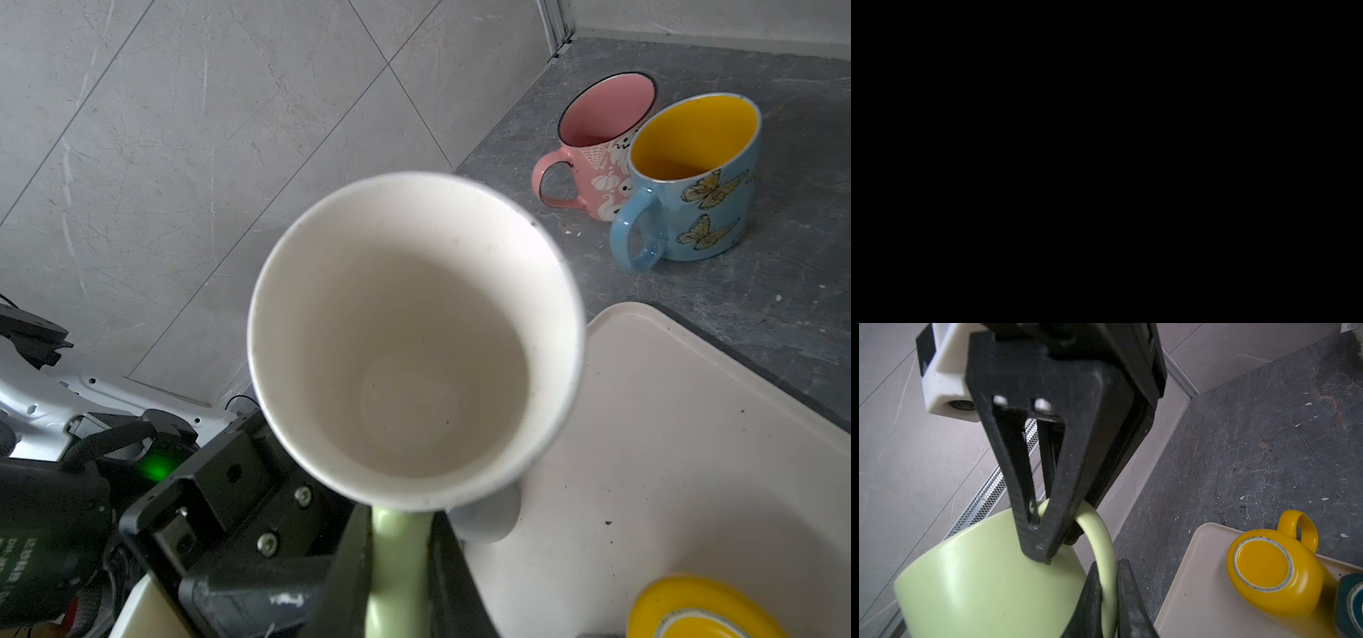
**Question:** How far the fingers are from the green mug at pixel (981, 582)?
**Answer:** 2.3 inches.

